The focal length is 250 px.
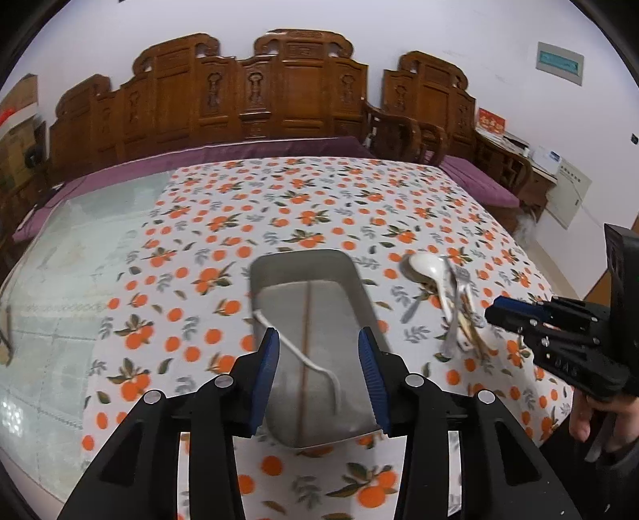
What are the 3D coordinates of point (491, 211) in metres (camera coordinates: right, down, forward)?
(0.839, -0.247, 0.978)

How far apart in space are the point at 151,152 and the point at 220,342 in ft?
4.341

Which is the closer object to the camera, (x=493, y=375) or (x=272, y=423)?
(x=272, y=423)

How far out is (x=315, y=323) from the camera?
0.923 ft

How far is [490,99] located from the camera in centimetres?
116.5

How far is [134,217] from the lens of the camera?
0.422 metres

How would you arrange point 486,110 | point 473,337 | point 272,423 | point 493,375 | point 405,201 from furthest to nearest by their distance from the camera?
point 486,110 > point 405,201 > point 473,337 > point 493,375 > point 272,423

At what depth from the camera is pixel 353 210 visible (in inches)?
18.69

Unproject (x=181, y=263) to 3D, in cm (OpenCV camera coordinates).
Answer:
(-20.9, 0.3, 33.4)

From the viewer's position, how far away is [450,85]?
111.9cm

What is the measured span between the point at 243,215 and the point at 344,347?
0.298 metres

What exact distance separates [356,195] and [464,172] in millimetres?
901

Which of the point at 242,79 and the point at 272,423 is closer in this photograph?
the point at 272,423

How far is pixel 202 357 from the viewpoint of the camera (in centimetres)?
23.5

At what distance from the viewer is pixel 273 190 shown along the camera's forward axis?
1.672ft

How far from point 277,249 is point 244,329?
0.471 feet

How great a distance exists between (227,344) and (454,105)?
1.750m

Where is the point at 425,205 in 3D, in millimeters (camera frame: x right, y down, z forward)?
(246, -130, 532)

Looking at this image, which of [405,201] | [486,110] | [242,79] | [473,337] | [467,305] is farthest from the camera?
[486,110]

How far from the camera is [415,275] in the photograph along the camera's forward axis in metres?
0.358

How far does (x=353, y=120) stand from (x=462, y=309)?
1215 mm

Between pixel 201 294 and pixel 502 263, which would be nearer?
pixel 201 294

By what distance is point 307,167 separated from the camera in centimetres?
61.3
